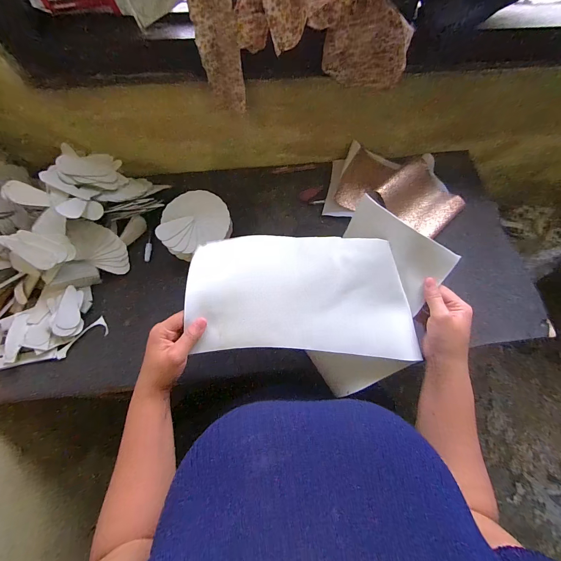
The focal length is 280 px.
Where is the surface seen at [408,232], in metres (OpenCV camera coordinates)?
(0.172, -0.064, 0.383)

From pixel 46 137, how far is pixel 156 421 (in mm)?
617

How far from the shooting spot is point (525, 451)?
2.761 feet

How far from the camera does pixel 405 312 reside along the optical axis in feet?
1.290

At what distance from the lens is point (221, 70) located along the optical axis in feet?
1.514

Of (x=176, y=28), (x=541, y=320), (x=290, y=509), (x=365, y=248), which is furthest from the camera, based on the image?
(x=541, y=320)

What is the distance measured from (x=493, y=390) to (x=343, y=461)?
0.843 metres

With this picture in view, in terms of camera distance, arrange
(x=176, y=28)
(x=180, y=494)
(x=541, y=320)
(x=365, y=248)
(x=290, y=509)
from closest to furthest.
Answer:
(x=180, y=494), (x=290, y=509), (x=365, y=248), (x=176, y=28), (x=541, y=320)

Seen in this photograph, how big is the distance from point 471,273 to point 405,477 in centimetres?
43.1

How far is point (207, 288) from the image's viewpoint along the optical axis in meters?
0.373

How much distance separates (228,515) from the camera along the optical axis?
284 mm

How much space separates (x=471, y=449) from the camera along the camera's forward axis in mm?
356

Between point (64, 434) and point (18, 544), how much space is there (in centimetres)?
15.7

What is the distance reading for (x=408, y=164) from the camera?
22.82 inches

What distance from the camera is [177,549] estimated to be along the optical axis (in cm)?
25.3

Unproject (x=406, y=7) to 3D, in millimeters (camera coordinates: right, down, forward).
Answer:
(193, -417, 436)

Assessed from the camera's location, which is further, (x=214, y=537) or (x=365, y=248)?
(x=365, y=248)

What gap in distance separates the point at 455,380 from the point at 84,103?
720mm

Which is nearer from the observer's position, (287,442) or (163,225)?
(287,442)

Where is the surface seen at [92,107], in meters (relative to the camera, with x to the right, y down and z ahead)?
(-0.328, -0.302, 0.497)

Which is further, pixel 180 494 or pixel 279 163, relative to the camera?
pixel 279 163

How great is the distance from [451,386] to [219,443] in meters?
0.294

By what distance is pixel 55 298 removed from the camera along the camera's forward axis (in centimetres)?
46.4
